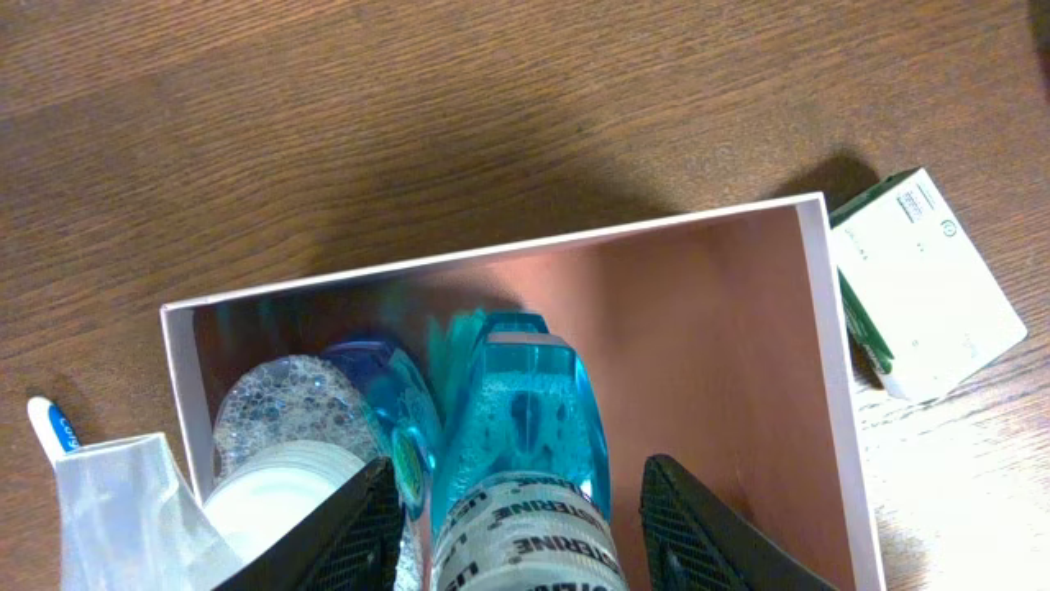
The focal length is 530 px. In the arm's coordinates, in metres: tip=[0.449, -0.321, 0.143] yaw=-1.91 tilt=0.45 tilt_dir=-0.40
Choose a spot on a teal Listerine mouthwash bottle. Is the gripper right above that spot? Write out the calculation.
Teal Listerine mouthwash bottle: at (522, 421)
Where the gripper would land: (521, 484)
Error right in the picture ≈ 0.000 m
Error up in the picture ≈ 0.010 m
Picture right, in the arm's axes = (cos(yaw), sin(yaw)) = (cos(-1.91), sin(-1.91)) = (-0.333, -0.943)
Picture up, in the arm's axes = (-sin(yaw), cos(yaw)) = (0.943, -0.333)
Move = error right × picture right + error up × picture up = 0.000 × (-0.333, -0.943) + 0.010 × (0.943, -0.333) = (0.009, -0.003) m
New position = tip + move = (0.449, -0.321) + (0.009, -0.003) = (0.458, -0.324) m
Length of the move = √(0.009² + (-0.003)²) = 0.009 m
Lined up (within 0.02 m)? 0.009 < 0.02, so yes
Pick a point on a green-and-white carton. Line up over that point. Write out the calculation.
Green-and-white carton: at (931, 317)
Where the gripper would land: (521, 484)
Error right in the picture ≈ 0.174 m
Error up in the picture ≈ 0.026 m
Picture right, in the arm's axes = (cos(yaw), sin(yaw)) = (cos(-1.91), sin(-1.91)) = (-0.333, -0.943)
Picture up, in the arm's axes = (-sin(yaw), cos(yaw)) = (0.943, -0.333)
Move = error right × picture right + error up × picture up = 0.174 × (-0.333, -0.943) + 0.026 × (0.943, -0.333) = (-0.033, -0.173) m
New position = tip + move = (0.449, -0.321) + (-0.033, -0.173) = (0.416, -0.494) m
Length of the move = √((-0.033)² + (-0.173)²) = 0.176 m
Lined up before moving (within 0.02 m)? 0.176 ≥ 0.02, so no
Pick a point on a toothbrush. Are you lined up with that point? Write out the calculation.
Toothbrush: at (53, 427)
Where the gripper would land: (521, 484)
Error right in the picture ≈ -0.199 m
Error up in the picture ≈ -0.027 m, after correcting for the viewing angle (in raw pixels, the point is above the landing spot)
Picture right, in the arm's axes = (cos(yaw), sin(yaw)) = (cos(-1.91), sin(-1.91)) = (-0.333, -0.943)
Picture up, in the arm's axes = (-sin(yaw), cos(yaw)) = (0.943, -0.333)
Move = error right × picture right + error up × picture up = -0.199 × (-0.333, -0.943) + (-0.027) × (0.943, -0.333) = (0.041, 0.197) m
New position = tip + move = (0.449, -0.321) + (0.041, 0.197) = (0.490, -0.124) m
Length of the move = √(0.041² + 0.197²) = 0.201 m
Lined up (within 0.02 m)? 0.201 ≥ 0.02, so no
